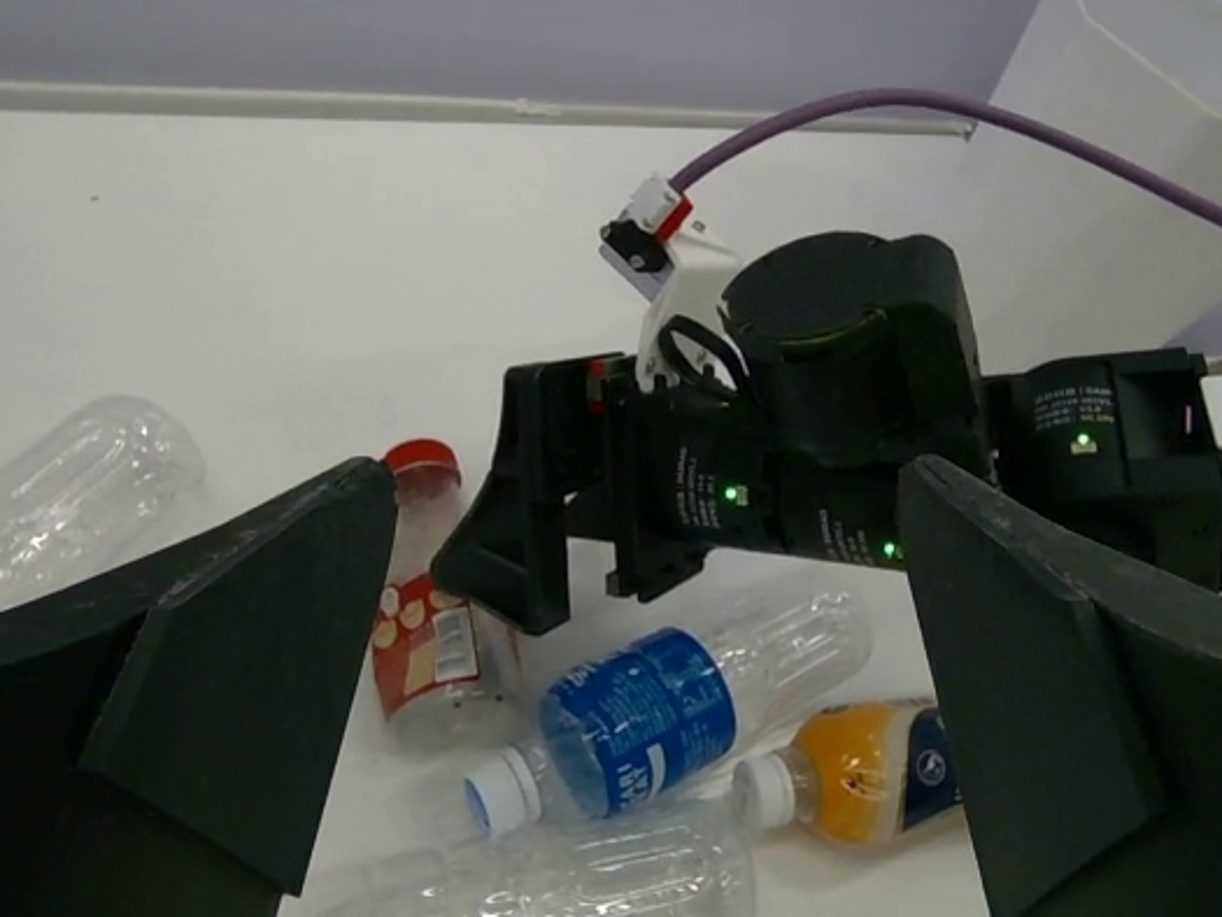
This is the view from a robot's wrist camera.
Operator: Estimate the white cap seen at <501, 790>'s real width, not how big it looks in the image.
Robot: 2.7cm.
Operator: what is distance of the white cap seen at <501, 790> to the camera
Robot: 37.3cm.
